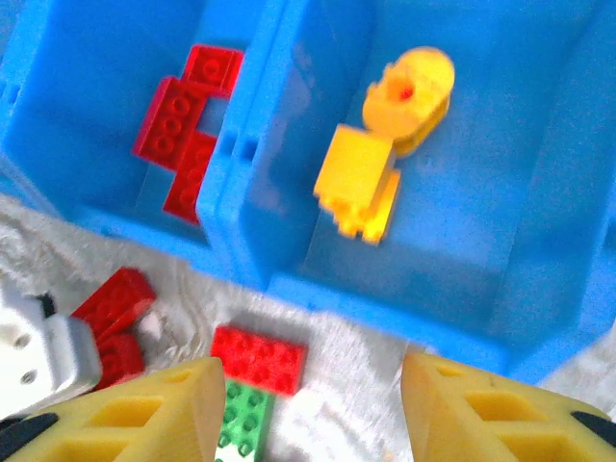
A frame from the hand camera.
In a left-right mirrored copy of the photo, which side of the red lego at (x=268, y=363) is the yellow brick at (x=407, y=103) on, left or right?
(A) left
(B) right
(A)

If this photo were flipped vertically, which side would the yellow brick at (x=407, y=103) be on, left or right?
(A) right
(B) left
(A)

